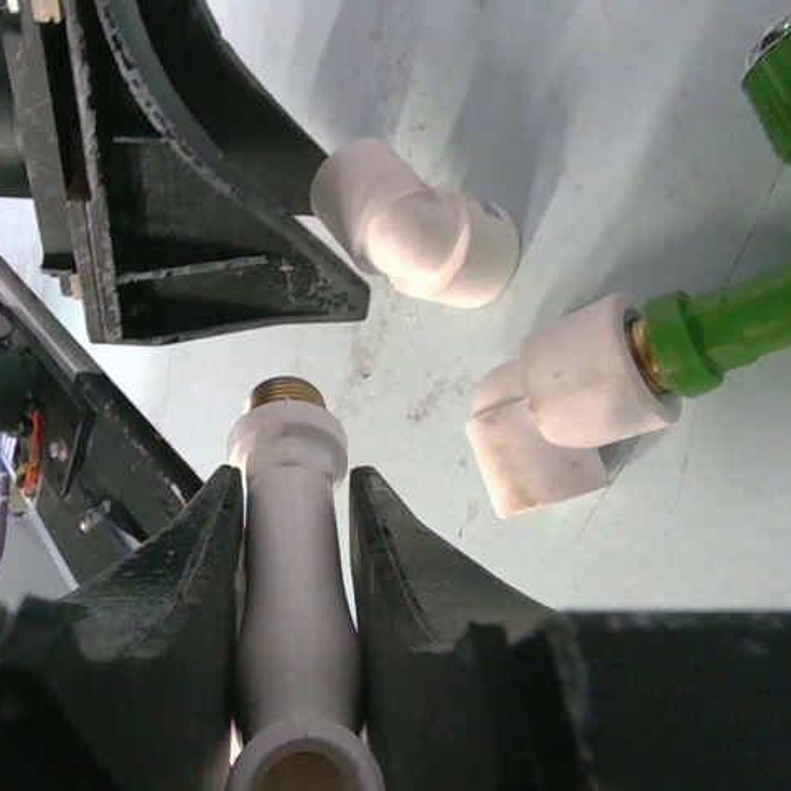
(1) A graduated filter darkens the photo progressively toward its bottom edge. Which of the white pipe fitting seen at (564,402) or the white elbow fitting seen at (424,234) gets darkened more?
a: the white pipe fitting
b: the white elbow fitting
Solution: a: the white pipe fitting
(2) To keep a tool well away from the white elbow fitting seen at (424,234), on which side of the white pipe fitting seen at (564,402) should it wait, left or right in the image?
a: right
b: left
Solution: a: right
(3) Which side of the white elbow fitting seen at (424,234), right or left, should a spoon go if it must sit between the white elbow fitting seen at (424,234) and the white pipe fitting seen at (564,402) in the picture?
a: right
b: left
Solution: a: right
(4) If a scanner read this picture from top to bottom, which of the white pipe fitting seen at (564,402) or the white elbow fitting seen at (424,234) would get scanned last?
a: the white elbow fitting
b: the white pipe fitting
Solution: b: the white pipe fitting
